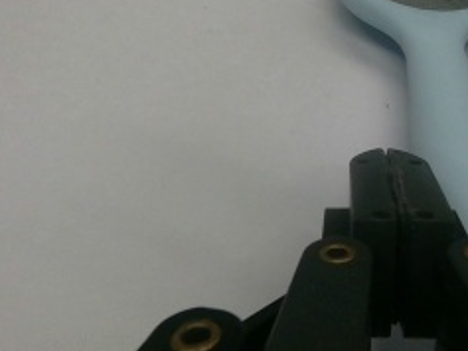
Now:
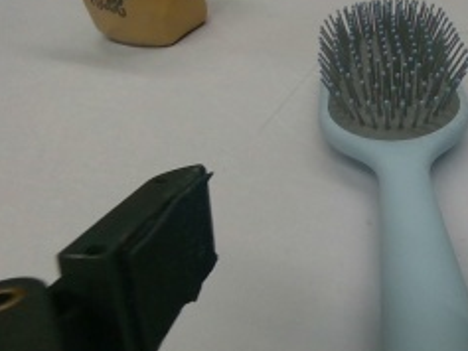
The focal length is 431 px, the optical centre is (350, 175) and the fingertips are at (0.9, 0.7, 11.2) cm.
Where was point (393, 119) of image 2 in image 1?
out of view
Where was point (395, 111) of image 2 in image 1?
out of view
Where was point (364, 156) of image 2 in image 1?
[388, 24]
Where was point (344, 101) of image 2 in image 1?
out of view
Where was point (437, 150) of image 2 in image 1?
out of view
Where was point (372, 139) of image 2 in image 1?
[400, 3]
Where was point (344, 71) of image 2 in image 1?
out of view
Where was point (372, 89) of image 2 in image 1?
out of view
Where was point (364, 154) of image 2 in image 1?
[388, 21]
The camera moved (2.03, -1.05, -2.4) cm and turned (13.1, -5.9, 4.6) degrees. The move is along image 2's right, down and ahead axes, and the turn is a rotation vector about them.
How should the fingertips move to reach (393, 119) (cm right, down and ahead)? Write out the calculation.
Match in image 1: out of view, so can't triangulate
Depth by eye ≈ 18.5 cm
Right of the camera = (x − centre x) × depth / focal length = (393 − 350) × 18.5 / 431 = 1.8 cm
Down from the camera = (y − centre y) × depth / focal length = (119 − 175) × 18.5 / 431 = -2.4 cm
From the fingertips = (right, down, depth) − fingertips = (1.8, -2.4, 18.5) − (0.9, 0.7, 11.2) = (0.9, -3.1, 7.3) cm
Is that point where the fingertips would close? no
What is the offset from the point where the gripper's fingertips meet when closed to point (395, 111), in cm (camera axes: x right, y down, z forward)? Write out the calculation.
Match in image 1: out of view, so can't triangulate
Depth by eye ≈ 18.5 cm
Right of the camera = (x − centre x) × depth / focal length = (395 − 350) × 18.5 / 431 = 1.9 cm
Down from the camera = (y − centre y) × depth / focal length = (111 − 175) × 18.5 / 431 = -2.7 cm
From the fingertips = (right, down, depth) − fingertips = (1.9, -2.7, 18.5) − (0.9, 0.7, 11.2) = (1.0, -3.4, 7.3) cm
Is that point where the fingertips would close? no
